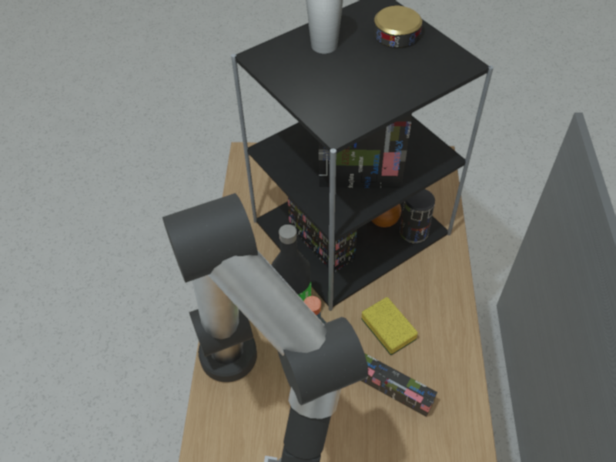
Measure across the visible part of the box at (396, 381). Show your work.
Actual size ≈ 4.9 cm
Endpoints: (389, 395), (401, 373)
Size in the image = √((401 − 389)² + (395 − 373)²) = 25 px
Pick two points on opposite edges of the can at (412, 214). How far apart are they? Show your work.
Actual size ≈ 6.5 cm
Endpoints: (402, 212), (431, 218)
Size in the image = √((431 − 402)² + (218 − 212)²) = 30 px
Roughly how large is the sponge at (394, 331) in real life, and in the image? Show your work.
Actual size ≈ 10.8 cm
Endpoints: (373, 305), (406, 346)
Size in the image = √((406 − 373)² + (346 − 305)²) = 53 px
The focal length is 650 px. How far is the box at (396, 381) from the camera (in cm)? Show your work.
Distance from the camera = focal length × actual size ÷ size in the image = 650 × 4.9 ÷ 25 = 127.4 cm
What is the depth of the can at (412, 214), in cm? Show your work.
Distance from the camera = focal length × actual size ÷ size in the image = 650 × 6.5 ÷ 30 = 140.8 cm
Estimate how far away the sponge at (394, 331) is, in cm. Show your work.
Distance from the camera = focal length × actual size ÷ size in the image = 650 × 10.8 ÷ 53 = 132.5 cm
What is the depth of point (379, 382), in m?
1.232
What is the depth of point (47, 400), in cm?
210.8
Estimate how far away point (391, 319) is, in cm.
132.7
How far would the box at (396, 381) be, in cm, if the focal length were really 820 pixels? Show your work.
Distance from the camera = focal length × actual size ÷ size in the image = 820 × 4.9 ÷ 25 = 160.7 cm
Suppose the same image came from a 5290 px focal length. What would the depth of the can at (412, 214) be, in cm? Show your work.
Distance from the camera = focal length × actual size ÷ size in the image = 5290 × 6.5 ÷ 30 = 1146.2 cm
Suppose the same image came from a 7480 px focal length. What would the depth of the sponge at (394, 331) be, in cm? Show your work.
Distance from the camera = focal length × actual size ÷ size in the image = 7480 × 10.8 ÷ 53 = 1524.2 cm
